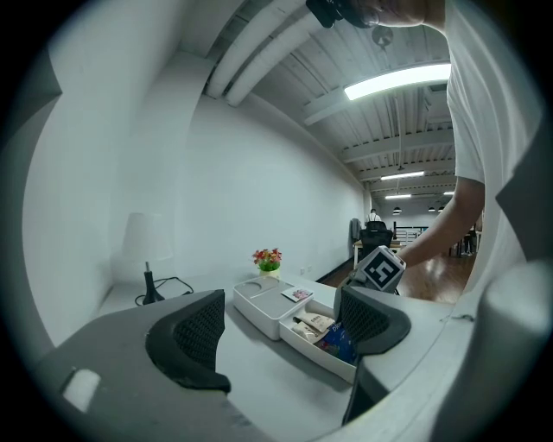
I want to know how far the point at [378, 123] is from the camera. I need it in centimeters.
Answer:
174.1
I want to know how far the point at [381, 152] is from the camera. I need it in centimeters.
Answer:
225.1
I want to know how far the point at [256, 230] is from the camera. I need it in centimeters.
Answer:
132.3
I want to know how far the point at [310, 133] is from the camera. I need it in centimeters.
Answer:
191.6
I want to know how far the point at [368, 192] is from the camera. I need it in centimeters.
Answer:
467.7
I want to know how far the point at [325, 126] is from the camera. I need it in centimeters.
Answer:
212.8
